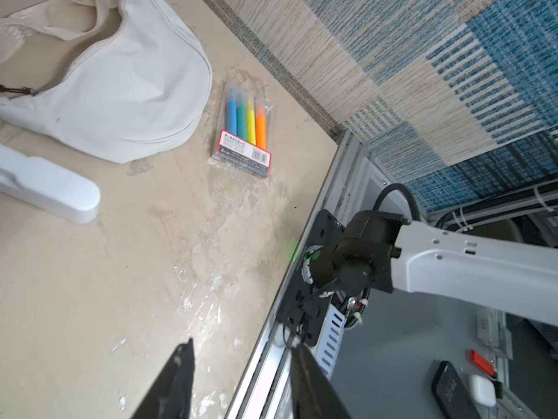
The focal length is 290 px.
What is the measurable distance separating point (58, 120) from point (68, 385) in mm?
253

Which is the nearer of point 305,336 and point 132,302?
point 132,302

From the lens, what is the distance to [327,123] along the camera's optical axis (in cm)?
62.9

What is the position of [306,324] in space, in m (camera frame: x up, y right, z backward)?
(-0.153, 0.036, -0.425)

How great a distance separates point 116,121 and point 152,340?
0.803 feet

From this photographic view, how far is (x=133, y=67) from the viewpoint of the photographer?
343 mm

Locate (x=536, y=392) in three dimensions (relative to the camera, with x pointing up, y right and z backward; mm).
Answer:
(-410, 615, -792)

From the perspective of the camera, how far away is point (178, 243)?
0.350 meters

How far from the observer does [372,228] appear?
1.196ft

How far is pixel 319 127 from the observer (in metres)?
0.585

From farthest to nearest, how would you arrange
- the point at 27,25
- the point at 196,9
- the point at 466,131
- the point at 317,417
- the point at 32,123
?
the point at 466,131
the point at 196,9
the point at 27,25
the point at 32,123
the point at 317,417

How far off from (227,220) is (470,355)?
0.602 meters

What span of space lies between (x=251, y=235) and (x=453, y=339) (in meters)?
0.504

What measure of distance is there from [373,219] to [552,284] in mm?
158

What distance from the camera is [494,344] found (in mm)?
721

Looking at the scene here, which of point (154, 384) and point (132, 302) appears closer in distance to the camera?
point (154, 384)

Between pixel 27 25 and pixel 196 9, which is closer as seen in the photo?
pixel 27 25

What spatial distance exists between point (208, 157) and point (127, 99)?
0.416 ft

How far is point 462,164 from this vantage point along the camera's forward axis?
599 mm

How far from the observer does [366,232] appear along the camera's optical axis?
0.364 metres

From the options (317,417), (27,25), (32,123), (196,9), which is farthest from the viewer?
(196,9)

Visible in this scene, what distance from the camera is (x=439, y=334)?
2.051ft

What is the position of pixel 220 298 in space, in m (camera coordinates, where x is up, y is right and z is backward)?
(-0.106, -0.077, -0.367)
